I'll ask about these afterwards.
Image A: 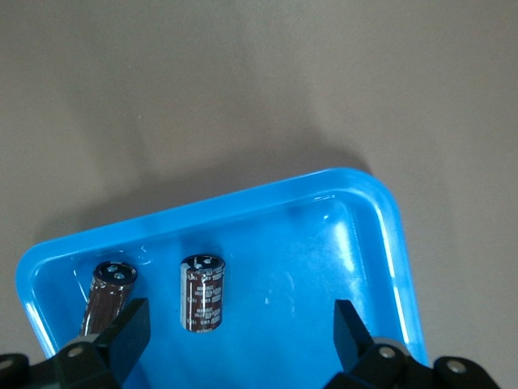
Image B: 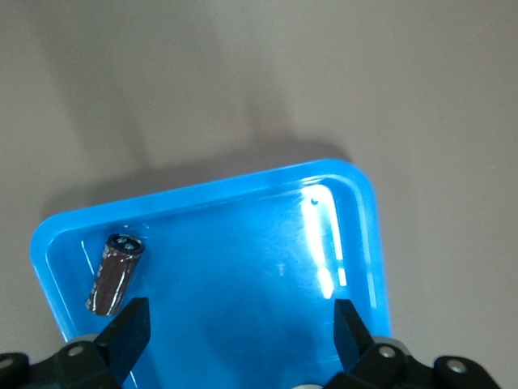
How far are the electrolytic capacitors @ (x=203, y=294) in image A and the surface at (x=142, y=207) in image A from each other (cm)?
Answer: About 7.8 cm.
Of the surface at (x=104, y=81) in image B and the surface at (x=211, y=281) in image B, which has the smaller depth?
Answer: Looks like the surface at (x=104, y=81) in image B.
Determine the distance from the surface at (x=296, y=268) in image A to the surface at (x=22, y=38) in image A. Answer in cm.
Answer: Approximately 24.4 cm.
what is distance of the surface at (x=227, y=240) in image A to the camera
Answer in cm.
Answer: The depth is 22.5 cm.
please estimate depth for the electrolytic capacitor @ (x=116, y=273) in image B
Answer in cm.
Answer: It's roughly 23.9 cm from the lens.
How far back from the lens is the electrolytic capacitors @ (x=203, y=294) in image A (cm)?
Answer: It's 20.3 cm away.
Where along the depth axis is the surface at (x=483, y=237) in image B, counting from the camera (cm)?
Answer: 26.6 cm, roughly.
